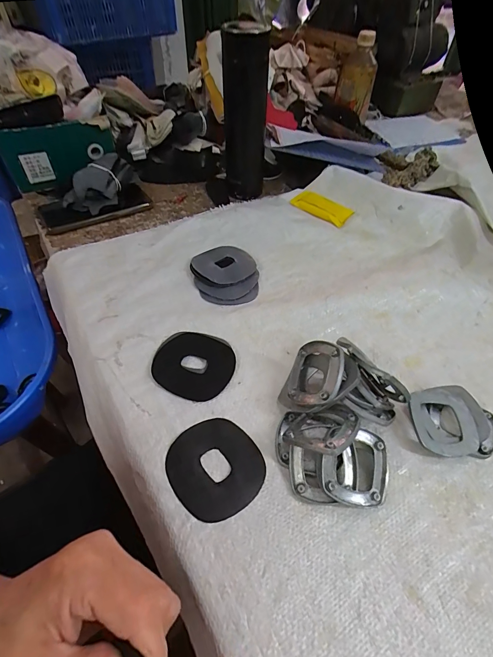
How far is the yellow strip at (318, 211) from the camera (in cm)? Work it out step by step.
Endpoints: (296, 195), (347, 219)
Real size ≈ 9.6 cm
Apparent size = √((347 − 296)² + (219 − 195)²) = 56 px
Focal length ≈ 340 px
Depth = focal length × real size / apparent size = 340 × 9.6 / 56 = 58.3 cm
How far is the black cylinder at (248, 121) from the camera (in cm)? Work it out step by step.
Endpoints: (245, 21), (245, 200)
Real size ≈ 28.2 cm
Apparent size = 200 − 21 = 179 px
Depth = focal length × real size / apparent size = 340 × 28.2 / 179 = 53.6 cm
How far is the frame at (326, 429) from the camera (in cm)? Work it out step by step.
Endpoints: (287, 429), (359, 429)
Real size ≈ 6.2 cm
Apparent size = 359 − 287 = 72 px
Depth = focal length × real size / apparent size = 340 × 6.2 / 72 = 29.3 cm
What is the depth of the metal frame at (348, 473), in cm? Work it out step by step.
Endpoints: (362, 428), (362, 507)
Real size ≈ 6.6 cm
Apparent size = 507 − 428 = 79 px
Depth = focal length × real size / apparent size = 340 × 6.6 / 79 = 28.4 cm
